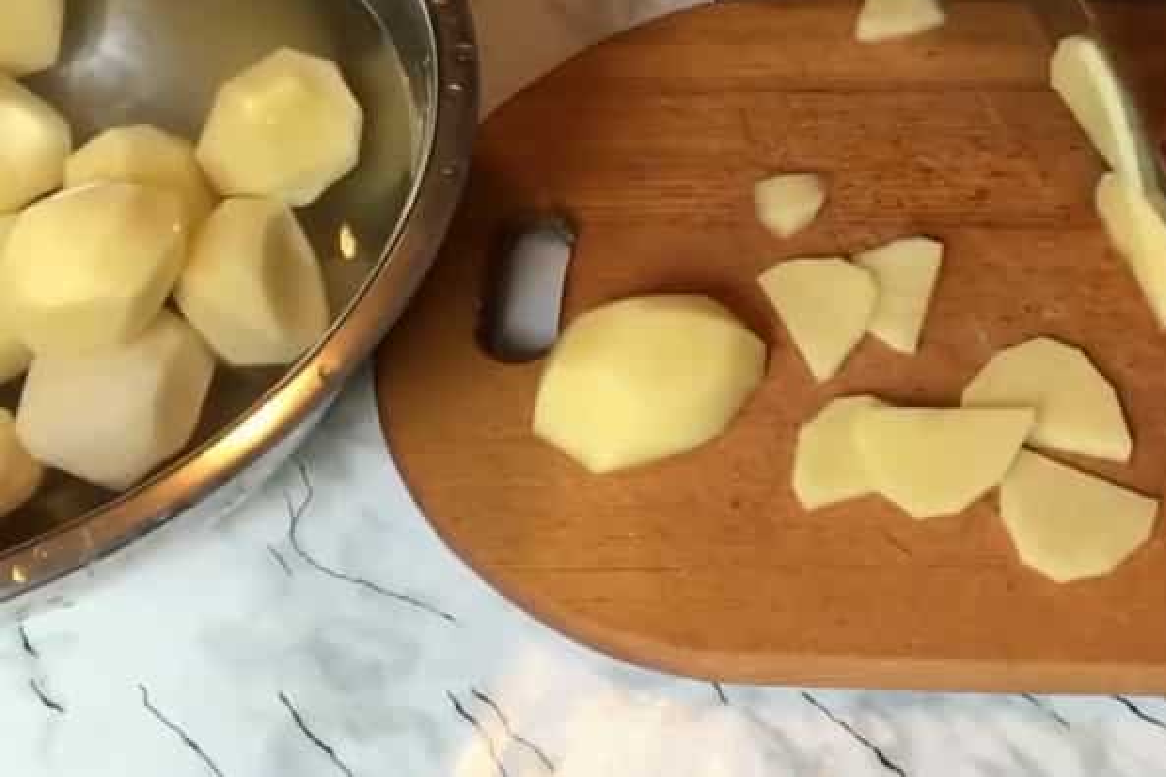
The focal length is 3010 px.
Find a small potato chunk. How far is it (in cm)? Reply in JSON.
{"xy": [645, 380], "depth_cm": 86.6}
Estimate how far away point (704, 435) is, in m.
0.87
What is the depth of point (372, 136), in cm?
92.5
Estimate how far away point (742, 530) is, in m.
0.85
